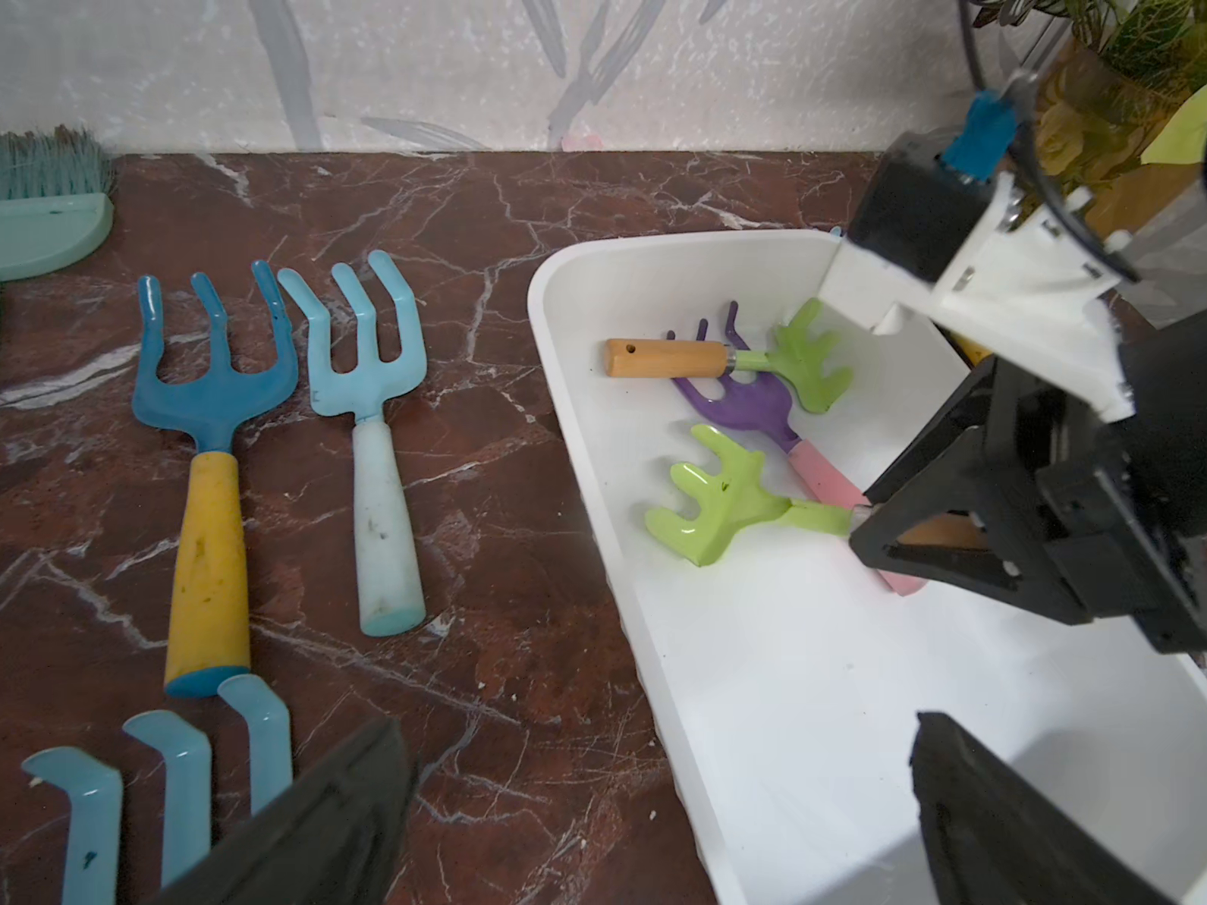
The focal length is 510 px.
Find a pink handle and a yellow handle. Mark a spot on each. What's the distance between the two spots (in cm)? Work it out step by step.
Pink handle: pixel (829, 485), depth: about 30.8 cm
Yellow handle: pixel (207, 655), depth: about 19.3 cm
Difference across the image: about 28.0 cm
Depth difference = 30.8 - 19.3 = 11.5 cm
Distance = sqrt(difference across the image^2 + depth difference^2) = sqrt(28.0^2 + 11.5^2) = 30.3 cm
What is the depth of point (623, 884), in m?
0.205
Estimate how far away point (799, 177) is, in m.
0.535
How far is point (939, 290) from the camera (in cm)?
14.8
